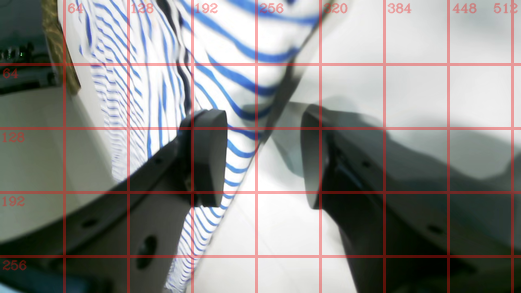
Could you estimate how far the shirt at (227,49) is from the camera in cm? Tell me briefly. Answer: 13.0 cm or so.
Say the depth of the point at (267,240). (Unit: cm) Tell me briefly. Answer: Estimated at 18.0 cm.
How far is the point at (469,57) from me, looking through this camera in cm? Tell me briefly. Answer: Close to 7.0 cm.
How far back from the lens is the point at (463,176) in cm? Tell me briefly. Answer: It's 7.9 cm away.
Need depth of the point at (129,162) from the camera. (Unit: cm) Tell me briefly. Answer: The camera is 44.0 cm from the point at (129,162).
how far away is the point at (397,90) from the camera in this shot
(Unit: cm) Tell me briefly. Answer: Its depth is about 8.7 cm.
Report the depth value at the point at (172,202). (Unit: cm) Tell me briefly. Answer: I'd say 7.8 cm.
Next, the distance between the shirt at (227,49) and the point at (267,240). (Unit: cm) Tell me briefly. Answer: Best guess: 14.4 cm.
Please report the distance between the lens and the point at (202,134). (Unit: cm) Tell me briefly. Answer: Estimated at 8.4 cm.
